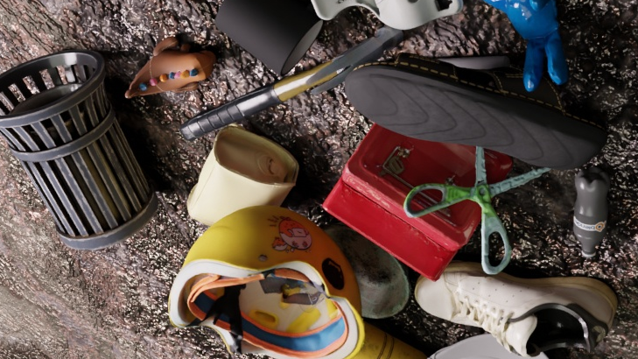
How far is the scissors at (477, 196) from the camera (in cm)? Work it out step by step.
Edges: (403, 201), (511, 248)
True size parallel to the image plane ~ 12.4 cm
Size in pixels = sqrt((511 - 403)**2 + (248 - 201)**2) = 118 px
Focal length ~ 800 px
Depth = focal length * true size / size in pixels = 800 * 12.4 / 118 = 84.1 cm
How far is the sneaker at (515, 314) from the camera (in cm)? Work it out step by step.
Edges: (415, 298), (611, 323)
True size parallel to the image plane ~ 23.2 cm
Size in pixels = sqrt((611 - 415)**2 + (323 - 298)**2) = 198 px
Depth = focal length * true size / size in pixels = 800 * 23.2 / 198 = 93.7 cm
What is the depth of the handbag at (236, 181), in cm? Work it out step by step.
Edges: (250, 131), (207, 225)
True size parallel to the image plane ~ 13.2 cm
Size in pixels = sqrt((250 - 207)**2 + (225 - 131)**2) = 103 px
Depth = focal length * true size / size in pixels = 800 * 13.2 / 103 = 102.5 cm
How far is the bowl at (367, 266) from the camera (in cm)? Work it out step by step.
Edges: (344, 225), (385, 318)
True size parallel to the image plane ~ 13.3 cm
Size in pixels = sqrt((385 - 344)**2 + (318 - 225)**2) = 102 px
Depth = focal length * true size / size in pixels = 800 * 13.3 / 102 = 104.3 cm
